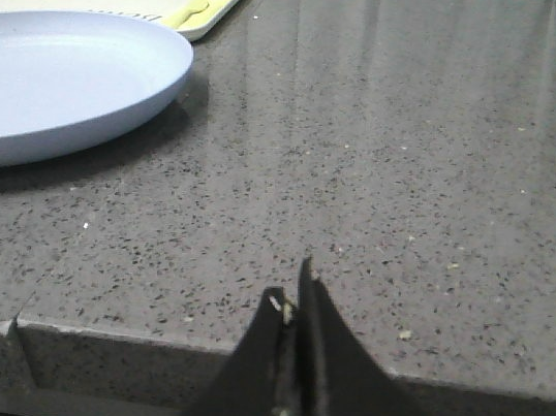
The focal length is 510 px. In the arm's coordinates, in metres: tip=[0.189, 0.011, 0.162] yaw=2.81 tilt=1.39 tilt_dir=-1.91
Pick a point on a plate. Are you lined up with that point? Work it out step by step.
Plate: pixel (51, 85)
Where the gripper would land if lowered straight down: below the image
Error right in the image ≈ -0.171 m
Error up in the image ≈ 0.266 m
Image right, in the arm's axes = (cos(yaw), sin(yaw)) = (cos(2.81), sin(2.81)) = (-0.946, 0.326)
Image up, in the arm's axes = (-sin(yaw), cos(yaw)) = (-0.326, -0.946)
Move = error right × image right + error up × image up = -0.171 × (-0.946, 0.326) + 0.266 × (-0.326, -0.946) = (0.075, -0.307) m
Goal = tip + move = (0.189, 0.011) + (0.075, -0.307) = (0.264, -0.296) m
Distance to move = √(0.075² + (-0.307)²) = 0.316 m
Lined up (within 0.02 m)? 0.316 ≥ 0.02, so no
